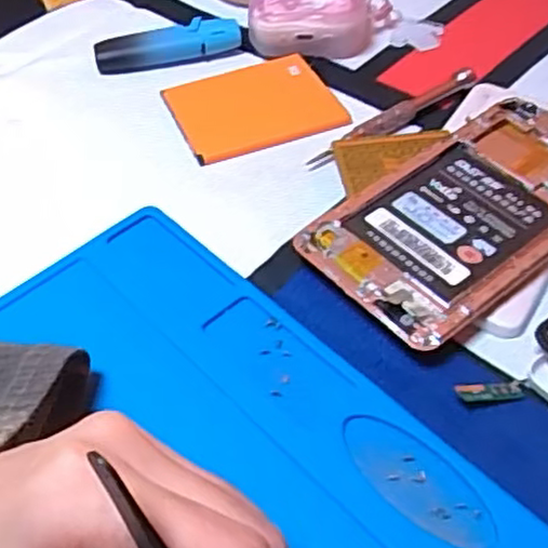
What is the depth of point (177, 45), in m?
0.41
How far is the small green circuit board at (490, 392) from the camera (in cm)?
25.8
